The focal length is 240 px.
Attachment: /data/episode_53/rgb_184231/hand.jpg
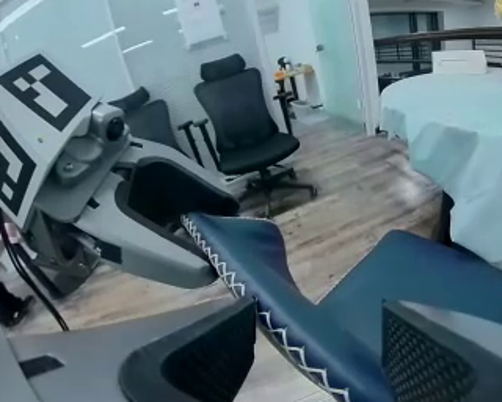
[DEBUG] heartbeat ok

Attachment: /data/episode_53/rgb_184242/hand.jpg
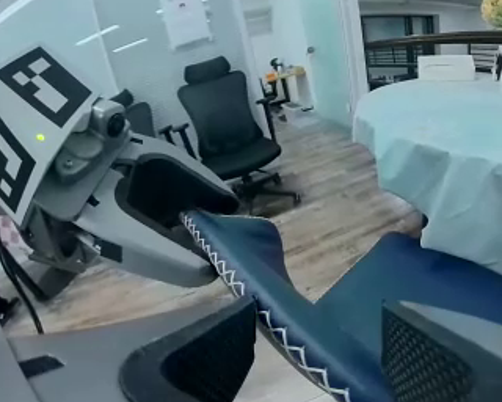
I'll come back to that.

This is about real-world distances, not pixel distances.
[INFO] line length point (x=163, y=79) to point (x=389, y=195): 6 feet
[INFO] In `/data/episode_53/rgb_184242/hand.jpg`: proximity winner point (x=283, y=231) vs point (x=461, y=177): point (x=461, y=177)
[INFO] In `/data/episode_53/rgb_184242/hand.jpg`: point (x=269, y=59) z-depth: 13 feet
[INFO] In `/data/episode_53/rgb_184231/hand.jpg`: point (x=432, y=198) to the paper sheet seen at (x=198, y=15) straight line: 7 feet
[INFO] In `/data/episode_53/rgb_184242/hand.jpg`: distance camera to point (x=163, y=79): 6 feet
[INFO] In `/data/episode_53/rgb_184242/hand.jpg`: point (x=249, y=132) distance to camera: 6 feet
